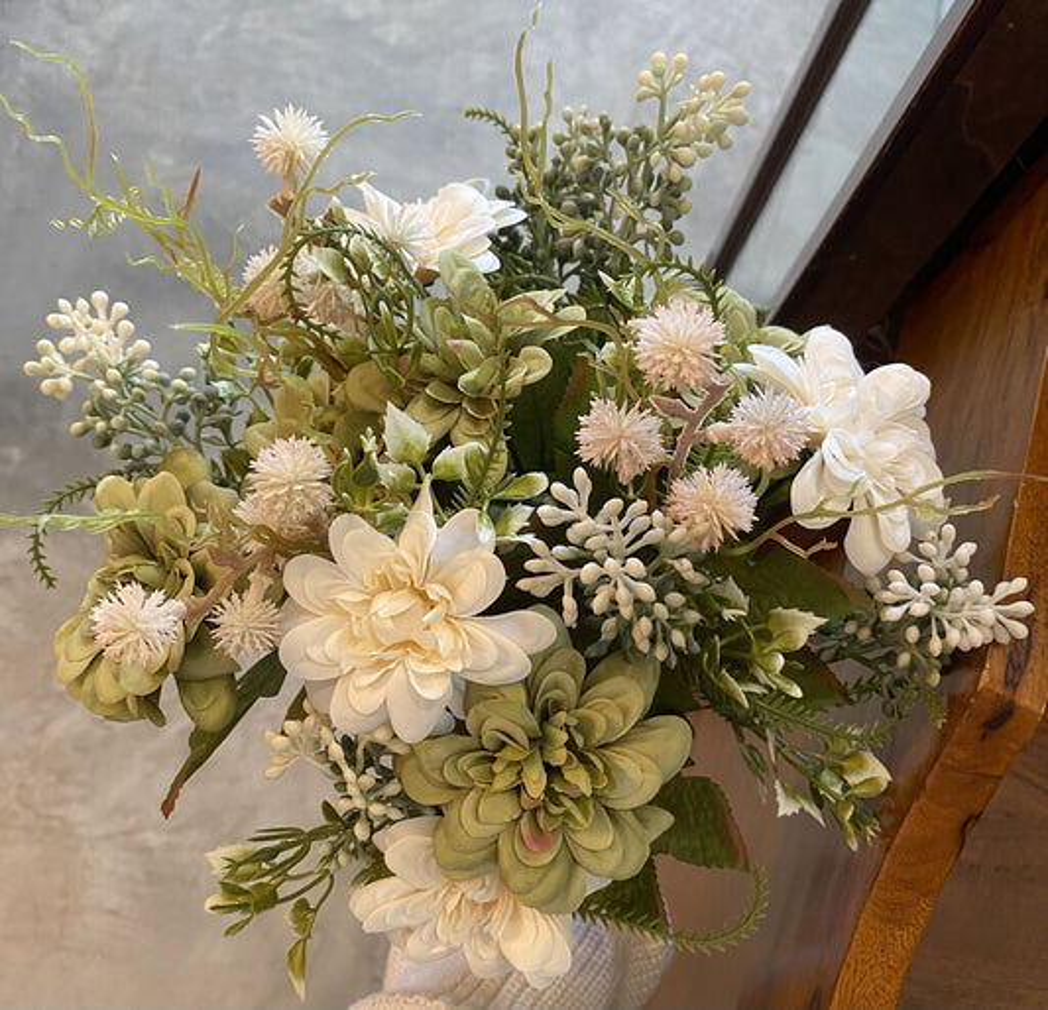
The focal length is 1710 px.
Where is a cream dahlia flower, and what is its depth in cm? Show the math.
Pixel: (404, 621)
Edges: (282, 641), (545, 617)
Span in the image = sqrt((545 - 282)^2 + (641 - 617)^2) = 264 px
Physical span ≈ 8.4 cm
Distance from the camera = focal length * physical span / span in the image = 1710 * 8.4 / 264 = 54.4 cm
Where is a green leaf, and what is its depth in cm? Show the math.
Pixel: (211, 741)
Edges: (160, 808), (278, 657)
Span in the image = sqrt((278 - 160)^2 + (808 - 657)^2) = 192 px
Physical span ≈ 7.1 cm
Distance from the camera = focal length * physical span / span in the image = 1710 * 7.1 / 192 = 63.2 cm
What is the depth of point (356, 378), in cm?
59.2
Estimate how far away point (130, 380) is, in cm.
66.6
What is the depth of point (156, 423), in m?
0.67
